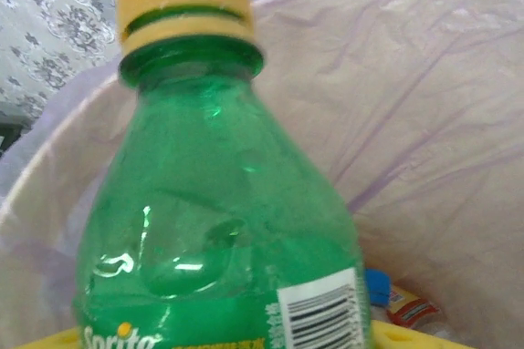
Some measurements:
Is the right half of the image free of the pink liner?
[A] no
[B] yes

A

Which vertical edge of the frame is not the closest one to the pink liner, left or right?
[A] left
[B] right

A

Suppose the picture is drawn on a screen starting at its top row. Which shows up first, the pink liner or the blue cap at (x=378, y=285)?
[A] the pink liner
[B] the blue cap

A

